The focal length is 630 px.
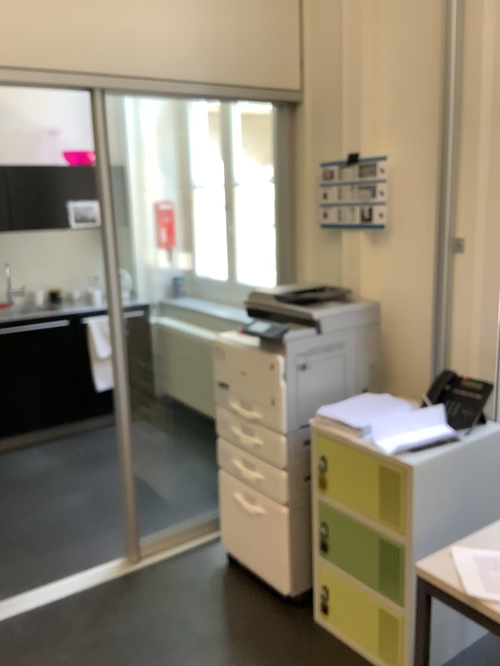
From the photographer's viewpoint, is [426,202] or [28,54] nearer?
[28,54]

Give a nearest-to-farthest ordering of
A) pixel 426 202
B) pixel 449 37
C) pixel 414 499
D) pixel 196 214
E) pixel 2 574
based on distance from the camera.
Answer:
pixel 414 499
pixel 449 37
pixel 426 202
pixel 2 574
pixel 196 214

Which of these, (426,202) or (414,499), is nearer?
(414,499)

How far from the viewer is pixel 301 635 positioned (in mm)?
2373

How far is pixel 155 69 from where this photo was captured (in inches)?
99.5

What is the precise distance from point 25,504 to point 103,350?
137 cm

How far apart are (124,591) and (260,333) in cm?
125

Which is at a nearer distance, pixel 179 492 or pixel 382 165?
pixel 382 165

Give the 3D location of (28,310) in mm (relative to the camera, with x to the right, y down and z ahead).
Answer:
(-1529, -158, 4344)

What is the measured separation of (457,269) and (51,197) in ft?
9.95

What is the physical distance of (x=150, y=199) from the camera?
4.91 meters

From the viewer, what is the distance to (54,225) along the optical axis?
14.4 feet

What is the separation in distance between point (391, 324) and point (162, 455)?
2002mm

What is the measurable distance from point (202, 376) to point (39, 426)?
1.18 metres

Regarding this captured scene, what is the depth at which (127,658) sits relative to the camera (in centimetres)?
229

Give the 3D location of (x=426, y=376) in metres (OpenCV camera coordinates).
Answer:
(0.70, 0.17, 2.49)

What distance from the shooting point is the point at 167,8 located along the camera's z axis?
2519mm

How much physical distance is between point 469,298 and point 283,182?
3.88 feet

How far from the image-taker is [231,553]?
110 inches

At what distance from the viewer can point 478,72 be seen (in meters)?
2.19

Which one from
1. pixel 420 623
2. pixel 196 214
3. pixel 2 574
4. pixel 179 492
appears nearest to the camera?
pixel 420 623

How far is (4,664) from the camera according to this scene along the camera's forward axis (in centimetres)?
229

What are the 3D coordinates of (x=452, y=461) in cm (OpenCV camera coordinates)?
(66, 42, 207)
